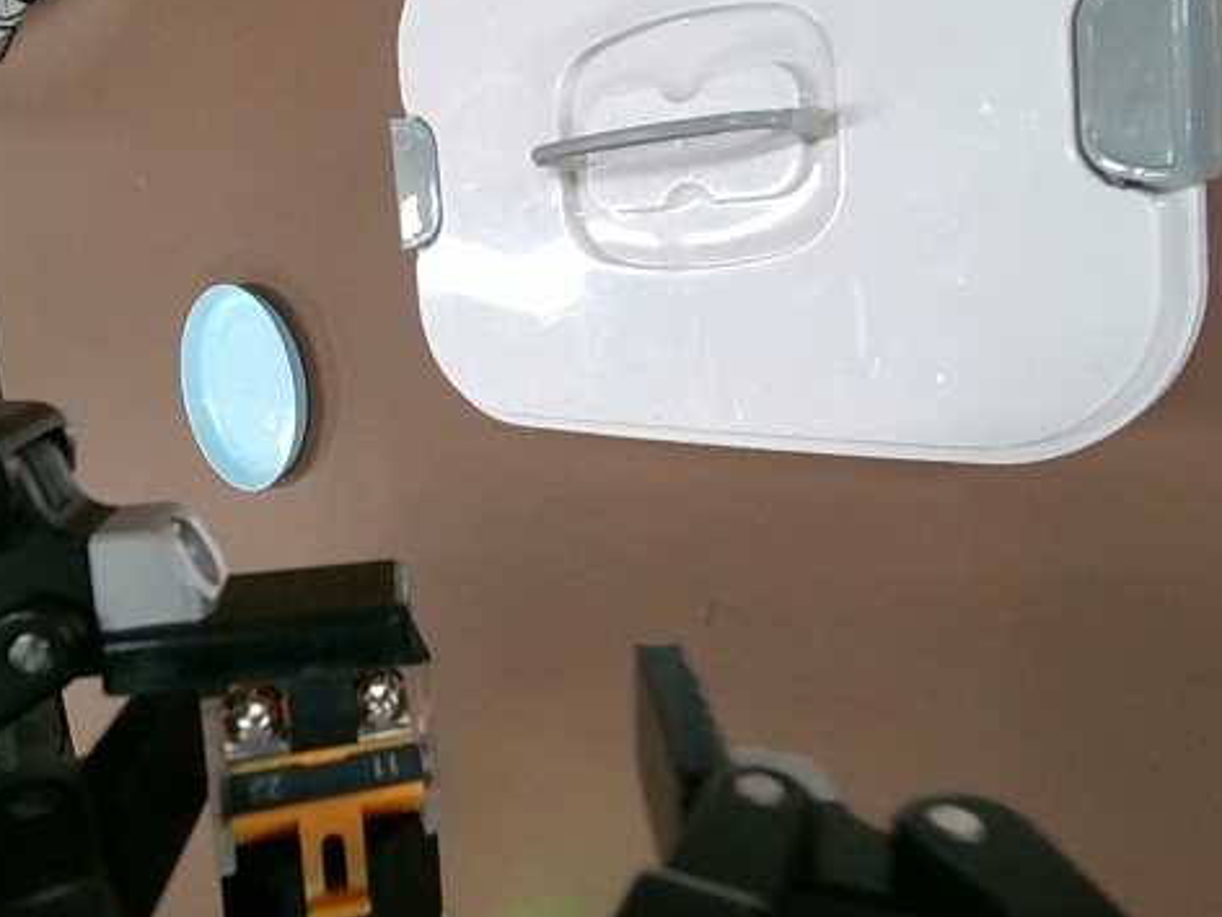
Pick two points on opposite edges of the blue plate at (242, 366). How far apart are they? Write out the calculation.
Physical size ≈ 18.2 cm
Edge pixels: (244, 291), (244, 488)
Size in pixels = 488 - 291 = 197 px
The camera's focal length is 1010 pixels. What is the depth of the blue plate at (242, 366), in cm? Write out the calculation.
Depth = focal length × physical size / size in pixels = 1010 × 18.2 / 197 = 93.3 cm
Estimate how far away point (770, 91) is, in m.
0.366
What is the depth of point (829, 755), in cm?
54.7
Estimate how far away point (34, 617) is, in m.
0.129
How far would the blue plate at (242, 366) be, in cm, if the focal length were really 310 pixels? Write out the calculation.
Depth = focal length × physical size / size in pixels = 310 × 18.2 / 197 = 28.6 cm
